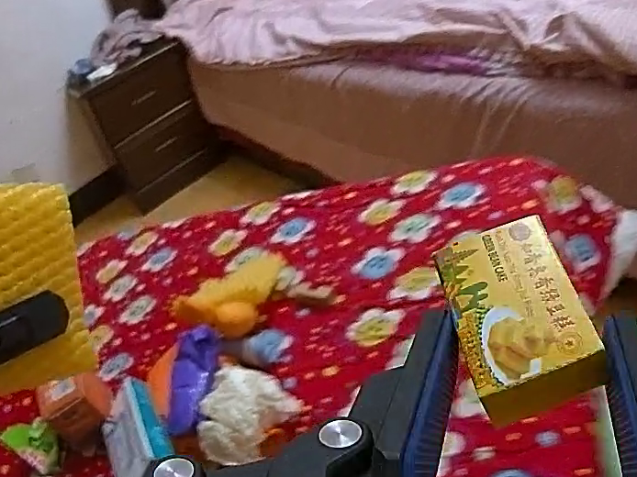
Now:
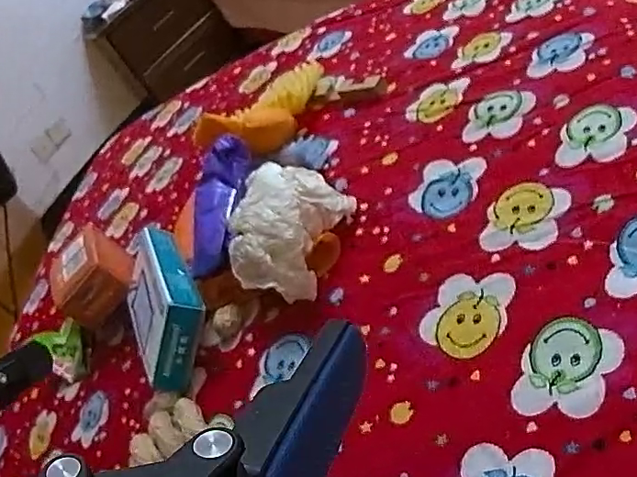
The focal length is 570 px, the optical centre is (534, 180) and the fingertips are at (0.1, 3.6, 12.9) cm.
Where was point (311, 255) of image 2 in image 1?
[263, 444]
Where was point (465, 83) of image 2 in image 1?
[399, 315]
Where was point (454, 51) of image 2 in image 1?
[395, 278]
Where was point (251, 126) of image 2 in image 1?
[223, 320]
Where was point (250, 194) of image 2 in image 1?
[220, 390]
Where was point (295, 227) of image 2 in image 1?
[254, 427]
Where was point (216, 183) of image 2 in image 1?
[190, 363]
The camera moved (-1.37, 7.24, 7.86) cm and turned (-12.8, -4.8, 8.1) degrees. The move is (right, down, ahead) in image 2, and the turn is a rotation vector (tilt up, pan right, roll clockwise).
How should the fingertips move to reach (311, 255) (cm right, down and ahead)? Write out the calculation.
Same point in image 1: (263, 444)
Lens distortion: too large to triangulate
Depth by eye ≈ 24.7 cm
Right of the camera ≈ -10.3 cm
Down from the camera ≈ 3.5 cm
From the fingertips = (right, down, depth) - fingertips = (-10.3, 3.5, 24.7) - (0.1, 3.6, 12.9) = (-10.4, -0.1, 11.8) cm
Between the fingers? no
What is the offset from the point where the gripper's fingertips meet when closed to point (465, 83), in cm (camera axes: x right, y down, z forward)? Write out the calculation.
Same point in image 1: (399, 315)
Lens distortion: too large to triangulate
Depth by eye ≈ 32.1 cm
Right of the camera = (x - centre x) × depth / focal length = (465 - 534) × 32.1 / 570 = -3.9 cm
Down from the camera = (y - centre y) × depth / focal length = (83 - 180) × 32.1 / 570 = -5.5 cm
From the fingertips = (right, down, depth) - fingertips = (-3.9, -5.5, 32.1) - (0.1, 3.6, 12.9) = (-4.0, -9.1, 19.2) cm
Between the fingers? no
